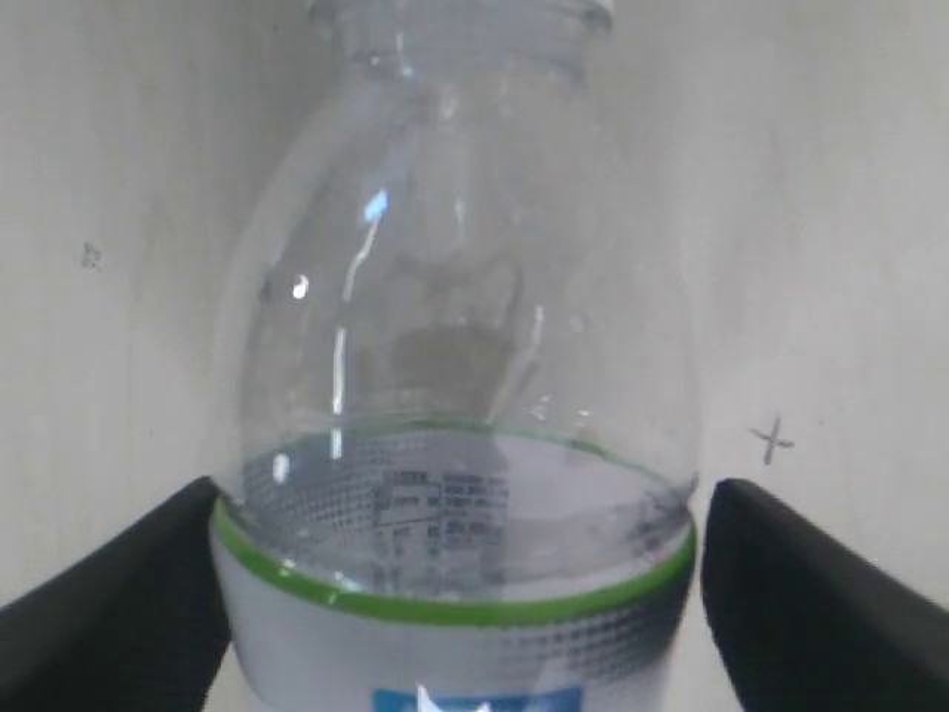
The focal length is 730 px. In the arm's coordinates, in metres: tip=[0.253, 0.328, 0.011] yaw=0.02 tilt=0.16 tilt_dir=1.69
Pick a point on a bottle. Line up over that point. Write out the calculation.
Bottle: at (498, 282)
Where the gripper would land: (482, 531)
Gap right in the image ≈ 0.004 m
Gap up in the image ≈ 0.037 m
Image right, in the arm's axes = (cos(yaw), sin(yaw)) = (cos(0.02), sin(0.02)) = (1.000, 0.020)
Image up, in the arm's axes = (-sin(yaw), cos(yaw)) = (-0.020, 1.000)
Move = gap right × image right + gap up × image up = 0.004 × (1.000, 0.020) + 0.037 × (-0.020, 1.000) = (0.003, 0.037) m
New position = tip + move = (0.253, 0.328) + (0.003, 0.037) = (0.256, 0.365) m
Distance to move = √(0.003² + 0.037²) = 0.037 m
Lined up before moving (within 0.02 m)? 0.037 ≥ 0.02, so no
